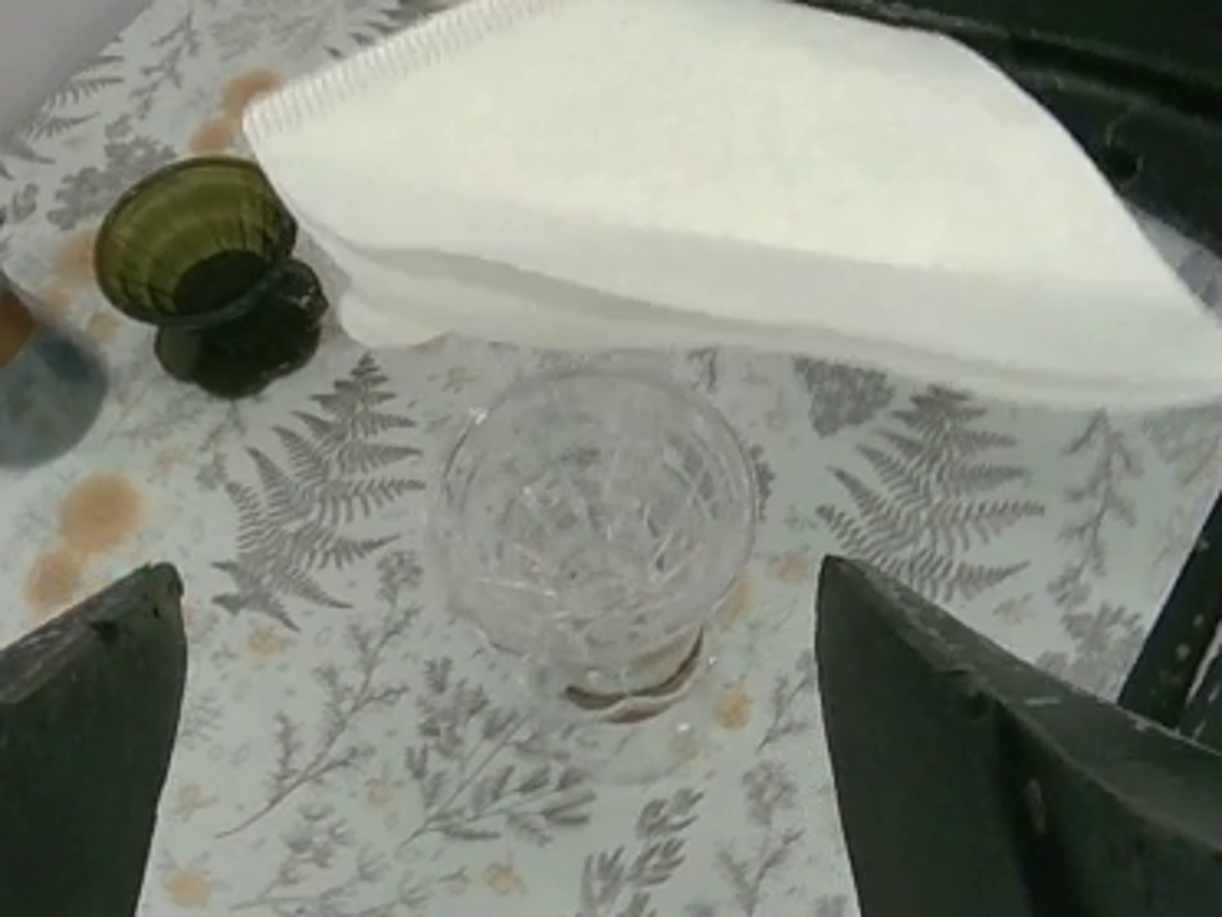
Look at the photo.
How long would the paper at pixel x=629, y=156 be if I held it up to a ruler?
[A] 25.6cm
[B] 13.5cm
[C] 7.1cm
[B]

